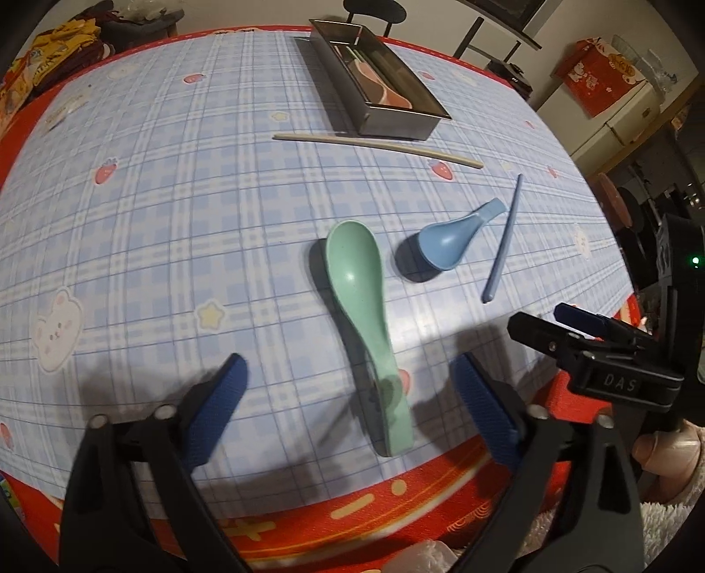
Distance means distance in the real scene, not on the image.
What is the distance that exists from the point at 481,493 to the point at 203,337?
0.753 feet

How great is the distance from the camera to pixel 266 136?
203mm

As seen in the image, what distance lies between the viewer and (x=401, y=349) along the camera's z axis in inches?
6.74

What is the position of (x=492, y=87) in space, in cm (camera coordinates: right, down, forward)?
(32.3, -45.1, 44.2)

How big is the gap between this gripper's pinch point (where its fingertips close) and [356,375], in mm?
34

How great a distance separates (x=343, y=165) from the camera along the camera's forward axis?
0.213m

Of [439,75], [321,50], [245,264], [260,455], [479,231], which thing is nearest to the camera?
[260,455]

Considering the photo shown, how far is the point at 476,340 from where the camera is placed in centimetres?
19.0

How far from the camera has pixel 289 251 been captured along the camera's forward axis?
17.3cm

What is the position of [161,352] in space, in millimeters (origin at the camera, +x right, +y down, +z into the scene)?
(-113, 41, 128)

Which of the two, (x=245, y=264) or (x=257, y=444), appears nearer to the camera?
(x=257, y=444)

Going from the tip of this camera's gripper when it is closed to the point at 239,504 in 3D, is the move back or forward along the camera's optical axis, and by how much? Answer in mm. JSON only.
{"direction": "back", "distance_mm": 21}

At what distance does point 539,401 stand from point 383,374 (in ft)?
0.549

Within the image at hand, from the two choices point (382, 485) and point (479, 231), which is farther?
point (479, 231)

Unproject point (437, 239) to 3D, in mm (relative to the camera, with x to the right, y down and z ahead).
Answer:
(61, -31, 187)

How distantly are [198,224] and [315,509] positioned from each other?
198mm

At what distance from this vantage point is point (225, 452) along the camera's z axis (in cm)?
12.0

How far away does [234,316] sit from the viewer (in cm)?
14.9

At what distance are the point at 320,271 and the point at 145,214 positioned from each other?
13.8cm

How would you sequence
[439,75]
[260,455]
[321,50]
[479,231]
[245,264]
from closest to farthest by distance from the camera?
[260,455], [245,264], [479,231], [321,50], [439,75]

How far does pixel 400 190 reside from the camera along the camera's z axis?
22.0 centimetres

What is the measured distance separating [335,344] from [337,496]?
0.098 meters

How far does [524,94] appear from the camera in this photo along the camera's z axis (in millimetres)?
913

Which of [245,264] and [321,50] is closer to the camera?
[245,264]

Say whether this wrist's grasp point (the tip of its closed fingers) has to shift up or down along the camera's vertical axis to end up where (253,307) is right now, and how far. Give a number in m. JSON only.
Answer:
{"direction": "up", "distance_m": 0.020}

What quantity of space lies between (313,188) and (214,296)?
0.351ft

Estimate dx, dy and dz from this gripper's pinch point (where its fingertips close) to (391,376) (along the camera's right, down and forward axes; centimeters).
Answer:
(2.3, 1.9, 2.0)
